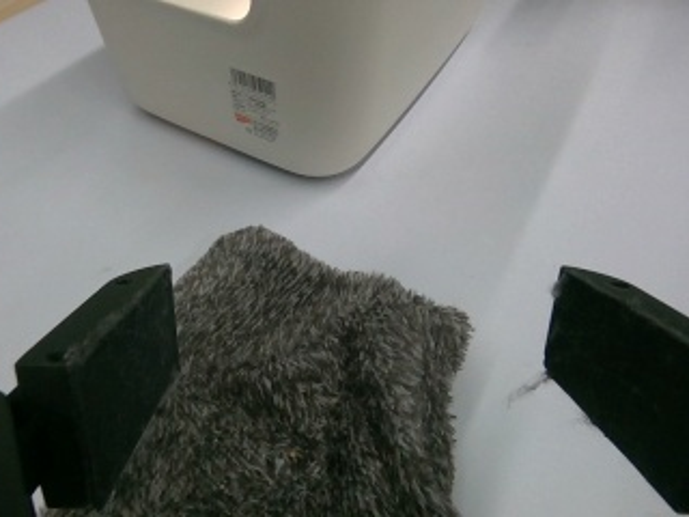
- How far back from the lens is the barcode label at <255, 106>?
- 9.1in
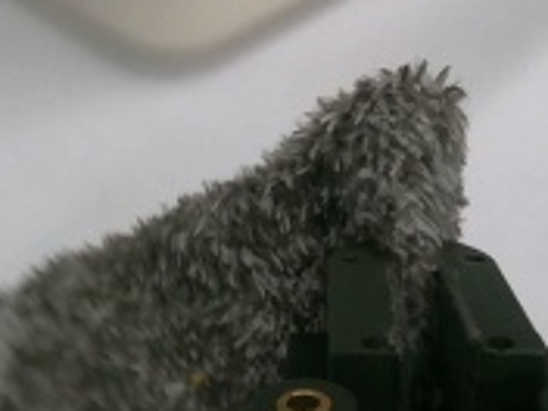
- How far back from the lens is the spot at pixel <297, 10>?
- 12.0in
